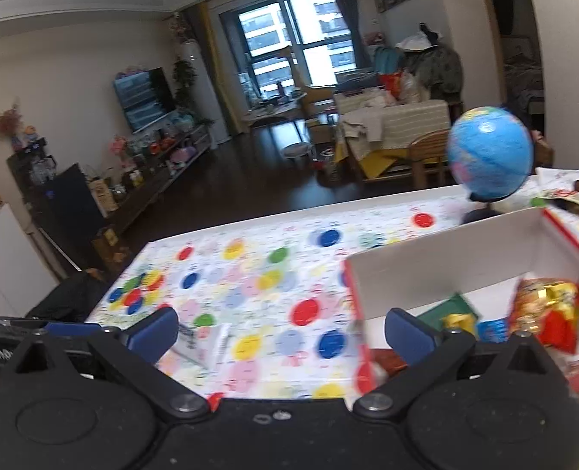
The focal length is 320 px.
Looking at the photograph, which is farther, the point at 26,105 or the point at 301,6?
the point at 301,6

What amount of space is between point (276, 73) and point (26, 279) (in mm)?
4298

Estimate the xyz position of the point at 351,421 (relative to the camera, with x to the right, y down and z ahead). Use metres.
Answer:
(0.012, 0.035, 0.052)

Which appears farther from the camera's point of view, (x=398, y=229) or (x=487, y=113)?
(x=398, y=229)

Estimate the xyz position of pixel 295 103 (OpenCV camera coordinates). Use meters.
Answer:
(0.068, -1.509, 3.484)

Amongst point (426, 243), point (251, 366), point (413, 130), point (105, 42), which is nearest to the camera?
point (426, 243)

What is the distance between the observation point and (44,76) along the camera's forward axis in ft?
6.51

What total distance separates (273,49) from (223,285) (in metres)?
4.74

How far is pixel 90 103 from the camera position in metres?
2.59

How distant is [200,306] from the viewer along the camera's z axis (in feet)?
1.69

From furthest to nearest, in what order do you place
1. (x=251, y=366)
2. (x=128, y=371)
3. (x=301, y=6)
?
(x=301, y=6) > (x=251, y=366) > (x=128, y=371)

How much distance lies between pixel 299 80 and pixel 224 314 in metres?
4.47

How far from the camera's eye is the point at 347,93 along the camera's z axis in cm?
259.3

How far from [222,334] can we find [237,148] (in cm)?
397.7

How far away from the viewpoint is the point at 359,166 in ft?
6.66

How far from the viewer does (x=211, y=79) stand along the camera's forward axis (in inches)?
170.90

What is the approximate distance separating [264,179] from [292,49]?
2621 mm

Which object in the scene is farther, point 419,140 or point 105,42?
point 105,42

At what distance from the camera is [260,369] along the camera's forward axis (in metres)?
0.38

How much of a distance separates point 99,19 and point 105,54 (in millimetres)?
485

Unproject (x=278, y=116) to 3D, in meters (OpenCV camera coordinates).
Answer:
(-0.119, -1.348, 3.491)

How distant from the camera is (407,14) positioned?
2236 millimetres

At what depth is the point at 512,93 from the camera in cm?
253.8
